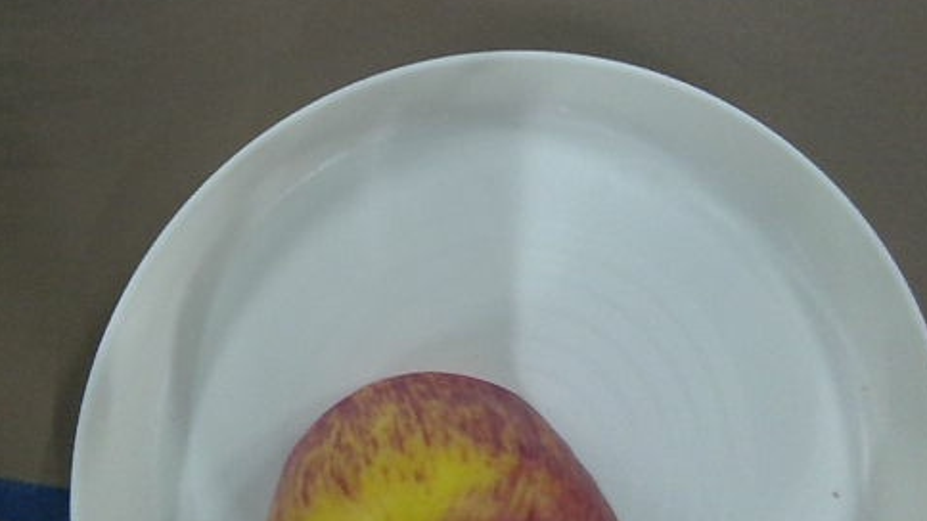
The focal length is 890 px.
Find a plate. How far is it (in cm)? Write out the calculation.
Pixel: (571, 230)
Opposite edges: (110, 325), (924, 325)
Span in the image = 924 − 110 = 814 px
True span ≈ 16.9 cm
Distance = focal length × true span / span in the image = 890 × 16.9 / 814 = 18.5 cm
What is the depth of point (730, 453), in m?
0.195
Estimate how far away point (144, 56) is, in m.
0.202
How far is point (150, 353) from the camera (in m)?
0.188
